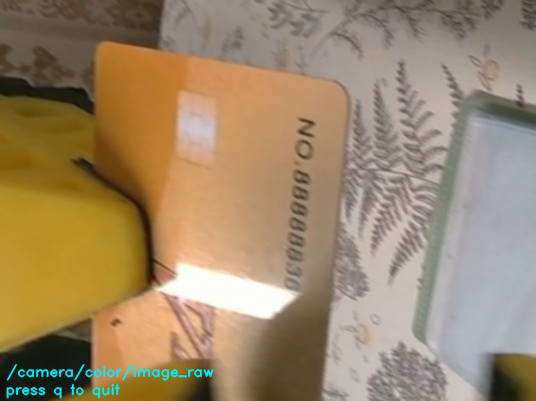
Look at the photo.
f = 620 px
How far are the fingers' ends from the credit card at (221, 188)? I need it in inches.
Something like 1.4 inches.

